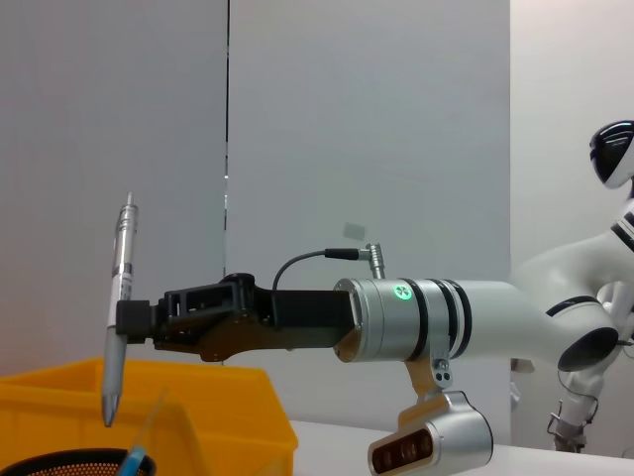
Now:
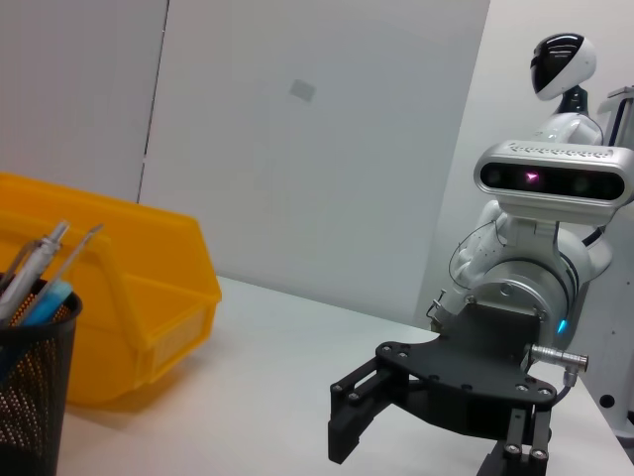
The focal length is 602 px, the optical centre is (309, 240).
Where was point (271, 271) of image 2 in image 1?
[356, 408]
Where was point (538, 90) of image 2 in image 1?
[604, 180]
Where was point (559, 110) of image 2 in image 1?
[631, 195]
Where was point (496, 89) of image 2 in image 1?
[563, 187]
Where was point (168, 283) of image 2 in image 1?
[247, 436]
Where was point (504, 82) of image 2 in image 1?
[569, 179]
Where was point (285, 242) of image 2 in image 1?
[364, 377]
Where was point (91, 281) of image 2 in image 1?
[170, 444]
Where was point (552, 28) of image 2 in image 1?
[604, 119]
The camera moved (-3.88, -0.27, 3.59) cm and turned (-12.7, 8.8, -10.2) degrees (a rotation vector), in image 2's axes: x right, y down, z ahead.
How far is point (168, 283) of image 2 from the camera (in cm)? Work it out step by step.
In image 1: (247, 436)
Lens distortion: small
Without the rotation = (247, 436) rotated by (12.7, -8.8, 10.2) degrees = (134, 279)
Disparity in x = 134 - 168 = -34 px
Pixels from centre = 134 - 309 = -175 px
Depth = (focal length · move right - pixels from centre · move ahead) / disparity = (602 · (-3.88) - (-175) · 3.59) / (-34) = (-2335.76 - (-628.25)) / (-34) = -1707.51 / (-34) = 50.2 cm
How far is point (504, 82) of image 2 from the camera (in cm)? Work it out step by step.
In image 1: (569, 179)
Lens distortion: small
Without the rotation = (569, 179) rotated by (12.7, -8.8, 10.2) degrees = (491, 86)
Disparity in x = 491 - 504 = -13 px
Pixels from centre = 491 - 309 = 182 px
Depth = (focal length · move right - pixels from centre · move ahead) / disparity = (602 · (-3.88) - 182 · 3.59) / (-13) = (-2335.76 - 653.38) / (-13) = -2989.14 / (-13) = 229.9 cm
